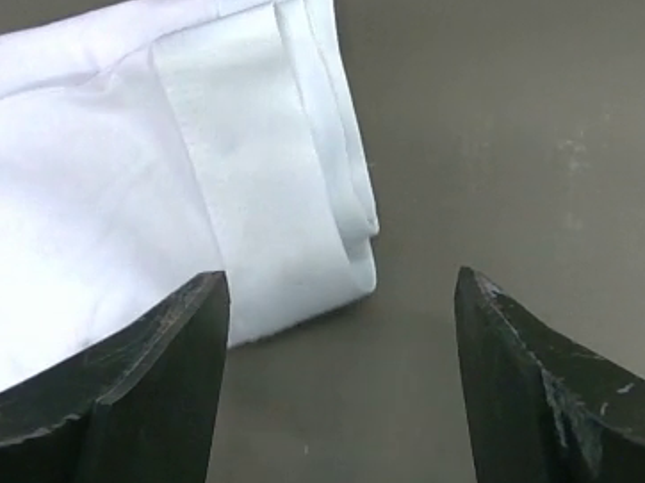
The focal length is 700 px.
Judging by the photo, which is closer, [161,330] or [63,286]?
[161,330]

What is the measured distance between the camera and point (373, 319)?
7.06 inches

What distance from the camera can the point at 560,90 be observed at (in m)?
0.17

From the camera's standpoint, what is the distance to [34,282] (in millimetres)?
180

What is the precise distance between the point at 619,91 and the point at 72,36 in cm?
14.5

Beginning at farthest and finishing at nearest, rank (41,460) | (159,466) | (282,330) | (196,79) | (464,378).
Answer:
1. (282,330)
2. (196,79)
3. (464,378)
4. (159,466)
5. (41,460)

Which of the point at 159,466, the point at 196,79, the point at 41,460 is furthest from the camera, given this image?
the point at 196,79

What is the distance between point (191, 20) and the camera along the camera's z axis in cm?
17.8

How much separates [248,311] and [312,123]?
48mm

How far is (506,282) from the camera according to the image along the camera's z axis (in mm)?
173

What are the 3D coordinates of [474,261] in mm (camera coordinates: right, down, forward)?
(38, 5, 175)

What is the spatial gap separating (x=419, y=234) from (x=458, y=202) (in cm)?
1.3

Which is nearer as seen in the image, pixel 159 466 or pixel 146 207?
pixel 159 466

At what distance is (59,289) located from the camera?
0.589ft

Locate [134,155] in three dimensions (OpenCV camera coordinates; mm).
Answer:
(-46, -21, 171)

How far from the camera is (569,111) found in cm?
17.4

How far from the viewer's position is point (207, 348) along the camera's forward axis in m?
0.13

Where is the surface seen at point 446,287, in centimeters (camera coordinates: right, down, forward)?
(3.1, 1.1, 17.6)

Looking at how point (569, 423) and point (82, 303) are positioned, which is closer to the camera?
point (569, 423)

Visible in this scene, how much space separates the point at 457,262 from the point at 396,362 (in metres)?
0.03

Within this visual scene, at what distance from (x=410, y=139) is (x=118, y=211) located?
0.253 ft

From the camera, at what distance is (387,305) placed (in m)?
0.18
